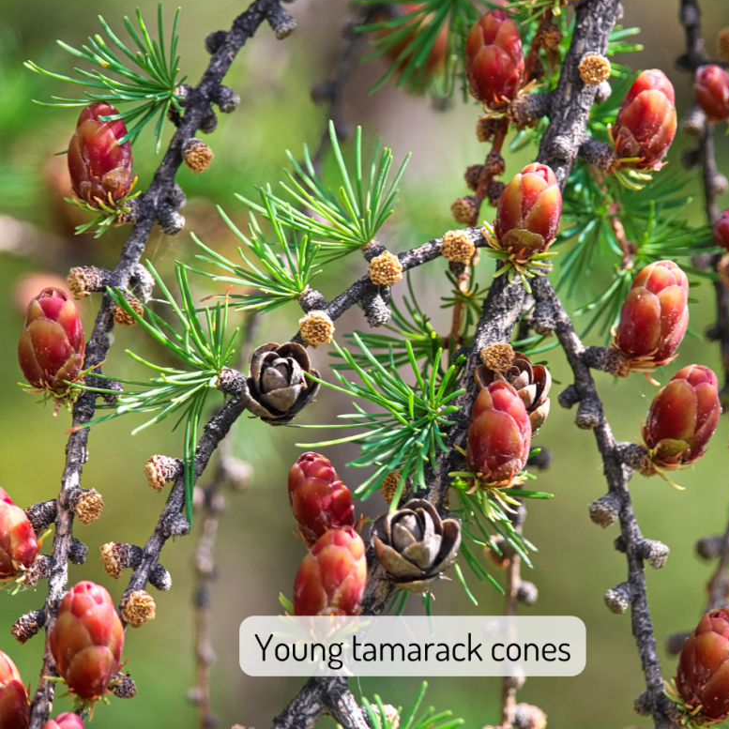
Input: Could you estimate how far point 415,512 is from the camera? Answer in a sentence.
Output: From the viewpoint of this photo, point 415,512 is 17.6 cm away.
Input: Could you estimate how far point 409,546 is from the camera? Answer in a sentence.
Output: From the viewpoint of this photo, point 409,546 is 17.2 cm away.
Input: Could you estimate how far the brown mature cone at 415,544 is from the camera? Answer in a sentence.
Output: From the viewpoint of this photo, the brown mature cone at 415,544 is 17.2 cm away.
